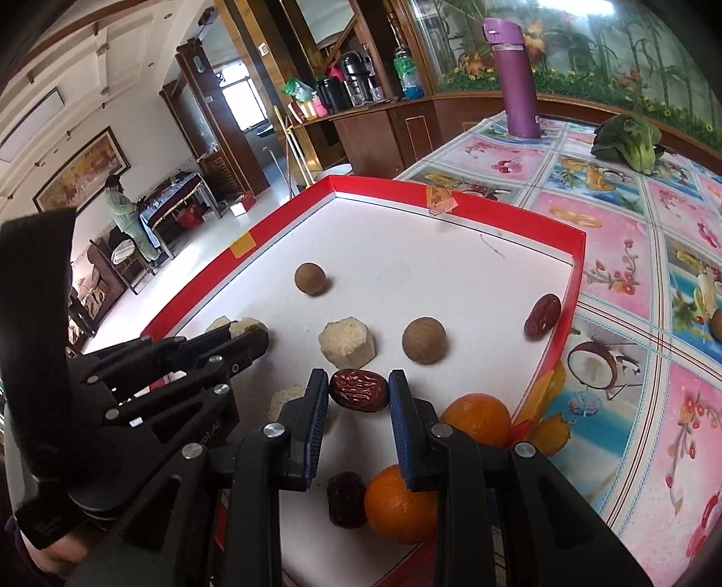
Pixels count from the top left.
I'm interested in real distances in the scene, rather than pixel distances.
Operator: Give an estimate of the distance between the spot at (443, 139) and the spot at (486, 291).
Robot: 1.424 metres.
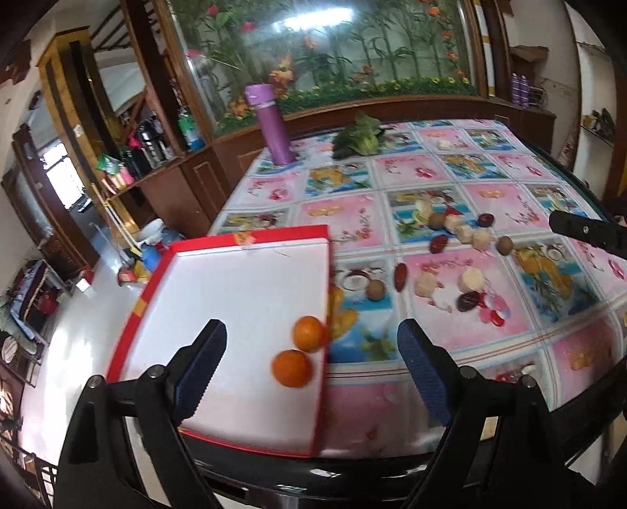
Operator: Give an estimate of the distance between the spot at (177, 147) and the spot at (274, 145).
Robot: 1.189 metres.
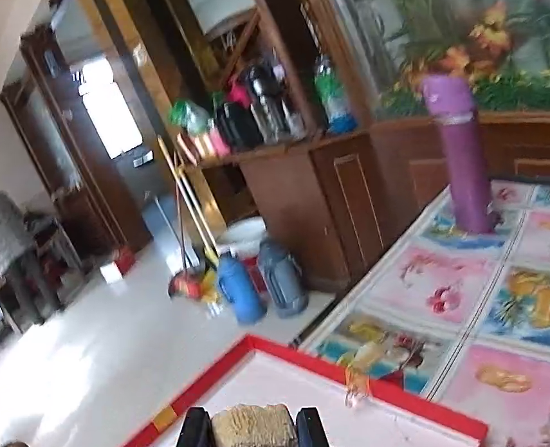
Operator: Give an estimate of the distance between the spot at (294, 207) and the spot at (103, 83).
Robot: 4.513 metres.
